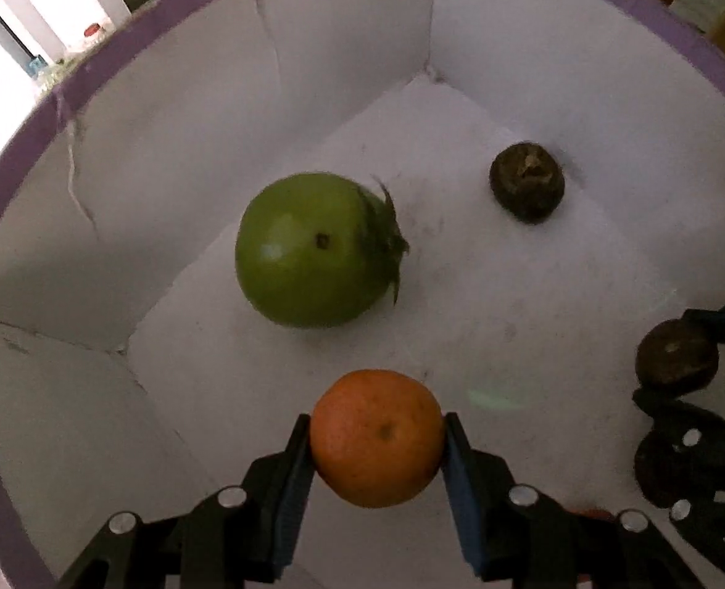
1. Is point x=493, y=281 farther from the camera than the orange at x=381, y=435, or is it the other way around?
Point x=493, y=281 is farther.
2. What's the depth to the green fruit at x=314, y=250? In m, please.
0.117 metres or so.
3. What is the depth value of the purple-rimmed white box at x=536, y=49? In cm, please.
13.8 centimetres from the camera.
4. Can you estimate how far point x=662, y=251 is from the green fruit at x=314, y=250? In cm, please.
Estimated: 18.0 centimetres.
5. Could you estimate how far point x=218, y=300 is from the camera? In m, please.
Roughly 0.174 metres from the viewpoint.
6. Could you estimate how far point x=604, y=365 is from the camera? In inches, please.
Roughly 6.1 inches.
